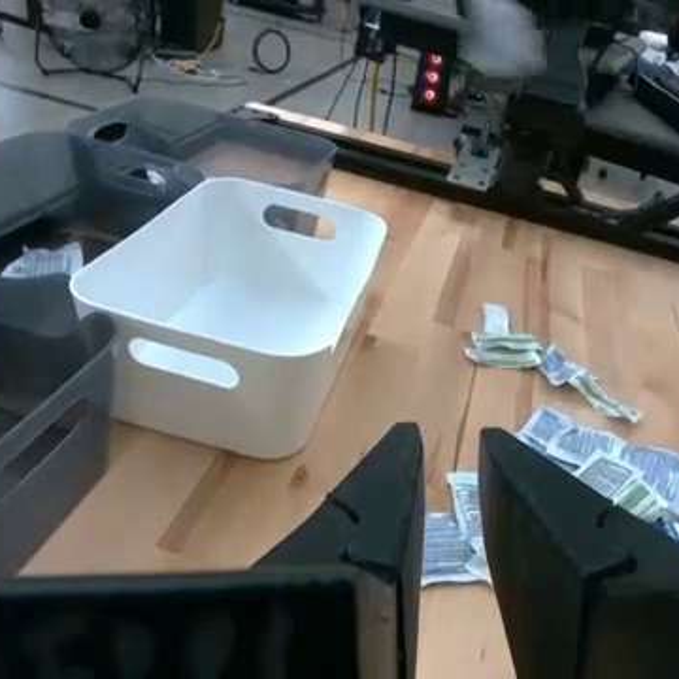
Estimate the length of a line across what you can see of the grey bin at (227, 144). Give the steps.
Real size: about 22.6 cm
Opposite edges: (89, 114), (329, 172)
Size in pixels = sqrt((329 - 89)^2 + (172 - 114)^2) = 247 px
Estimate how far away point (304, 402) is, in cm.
34.0
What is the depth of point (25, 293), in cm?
32.3
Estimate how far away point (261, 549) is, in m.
0.307
